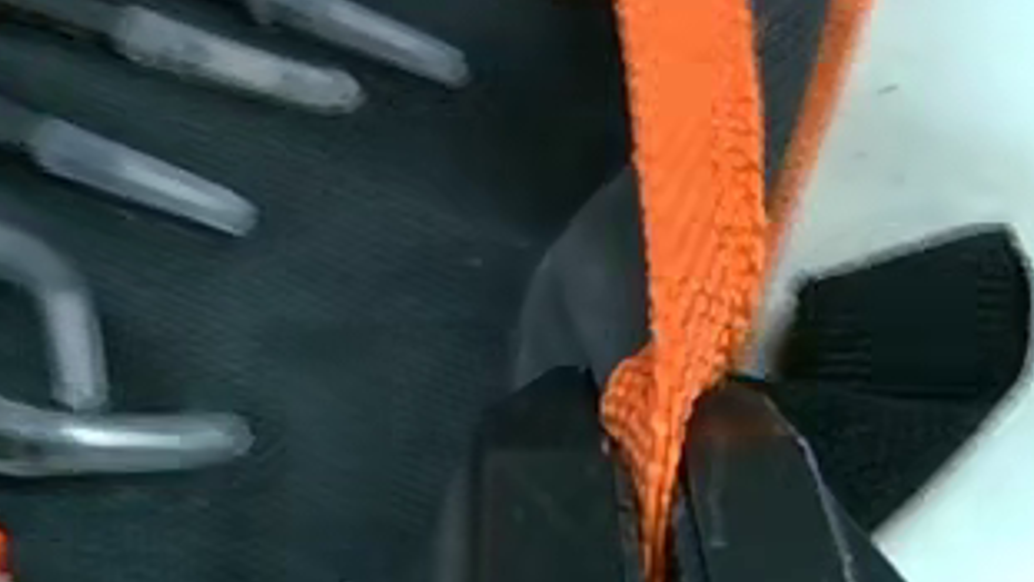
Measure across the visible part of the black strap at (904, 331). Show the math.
Physical size ≈ 1.9 cm
Endpoints: (864, 264), (970, 441)
Size in pixels = √((970 - 864)² + (441 - 264)²) = 206 px
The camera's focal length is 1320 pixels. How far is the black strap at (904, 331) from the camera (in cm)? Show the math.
Distance from the camera = focal length × physical size / size in pixels = 1320 × 1.9 / 206 = 12.2 cm
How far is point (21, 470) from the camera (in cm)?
12.0
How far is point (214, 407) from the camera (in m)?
0.124
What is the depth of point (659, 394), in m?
0.079
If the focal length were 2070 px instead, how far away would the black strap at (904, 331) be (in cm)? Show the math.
Distance from the camera = focal length × physical size / size in pixels = 2070 × 1.9 / 206 = 19.1 cm
